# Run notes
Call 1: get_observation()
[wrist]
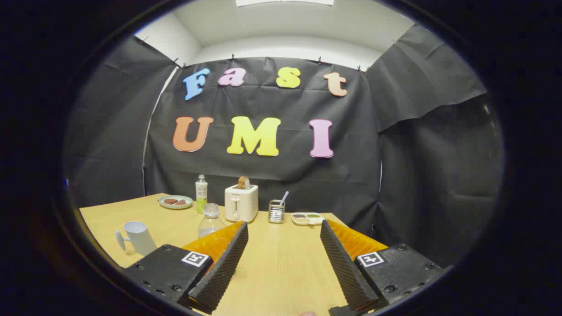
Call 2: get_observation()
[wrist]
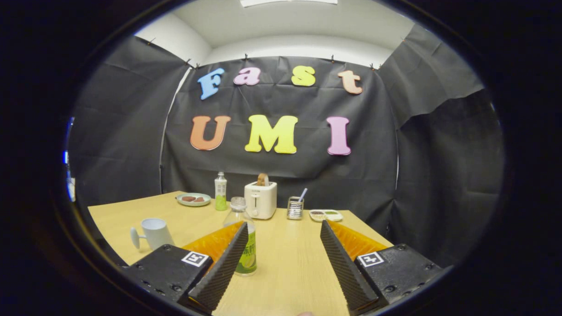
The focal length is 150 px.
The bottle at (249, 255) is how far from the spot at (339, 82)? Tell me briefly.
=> Around 123.8 cm.
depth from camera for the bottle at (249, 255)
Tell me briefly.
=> Somewhere near 21.6 cm.
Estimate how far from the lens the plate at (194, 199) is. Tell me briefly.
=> 69.4 cm.
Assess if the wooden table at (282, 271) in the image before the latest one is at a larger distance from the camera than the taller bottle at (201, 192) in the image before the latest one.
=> no
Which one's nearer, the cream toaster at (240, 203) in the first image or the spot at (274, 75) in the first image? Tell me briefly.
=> Going with the cream toaster at (240, 203) in the first image.
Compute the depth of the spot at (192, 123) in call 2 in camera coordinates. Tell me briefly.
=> Estimated at 97.9 cm.
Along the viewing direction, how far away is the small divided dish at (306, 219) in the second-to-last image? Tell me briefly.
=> Close to 62.4 cm.
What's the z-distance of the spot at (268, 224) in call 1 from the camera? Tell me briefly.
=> 60.0 cm, roughly.
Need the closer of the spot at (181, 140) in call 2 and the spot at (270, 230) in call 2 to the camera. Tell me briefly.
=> The spot at (270, 230) in call 2 is closer to the camera.
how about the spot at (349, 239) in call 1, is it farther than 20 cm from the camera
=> no
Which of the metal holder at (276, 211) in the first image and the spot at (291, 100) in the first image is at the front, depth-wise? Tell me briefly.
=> The metal holder at (276, 211) in the first image sits closer.
